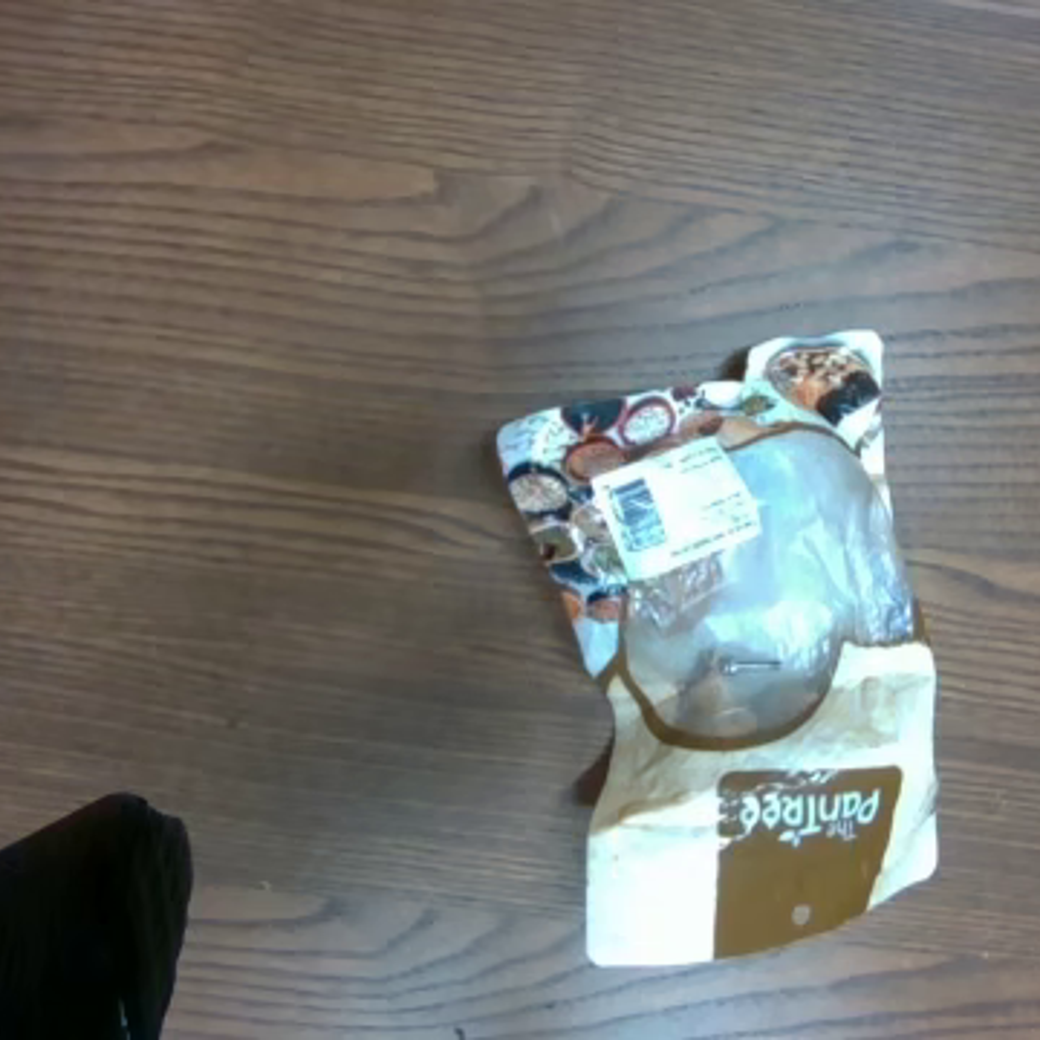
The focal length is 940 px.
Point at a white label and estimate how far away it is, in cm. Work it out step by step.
Position in the image: (680, 507)
Endpoints: (613, 531), (739, 482)
Apparent span = √((739 − 613)² + (531 − 482)²) = 135 px
Physical span ≈ 4.7 cm
Depth = focal length × physical span / apparent span = 940 × 4.7 / 135 = 32.7 cm
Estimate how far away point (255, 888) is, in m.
0.368
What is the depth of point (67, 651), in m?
0.359
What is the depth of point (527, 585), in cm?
36.6
